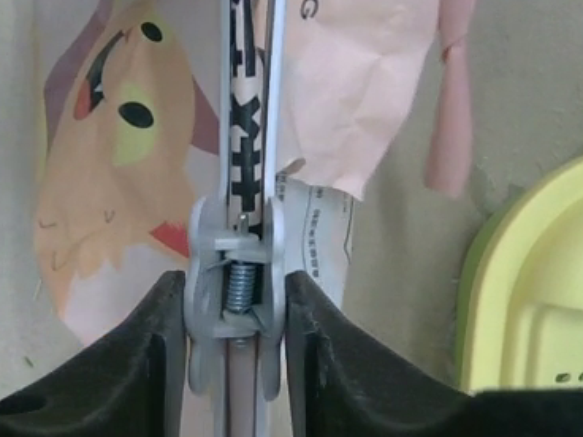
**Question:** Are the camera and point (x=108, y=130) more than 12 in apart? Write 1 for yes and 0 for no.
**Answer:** 0

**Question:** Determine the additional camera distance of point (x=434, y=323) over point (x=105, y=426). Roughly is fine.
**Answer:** 10 in.

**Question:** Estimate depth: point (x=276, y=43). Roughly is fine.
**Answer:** 5 in.

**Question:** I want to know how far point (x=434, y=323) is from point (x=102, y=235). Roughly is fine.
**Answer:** 8 in.

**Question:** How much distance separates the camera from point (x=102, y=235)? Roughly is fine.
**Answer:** 8 in.

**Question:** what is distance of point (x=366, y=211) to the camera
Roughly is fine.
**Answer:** 12 in.

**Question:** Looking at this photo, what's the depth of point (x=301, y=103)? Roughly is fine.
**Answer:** 7 in.

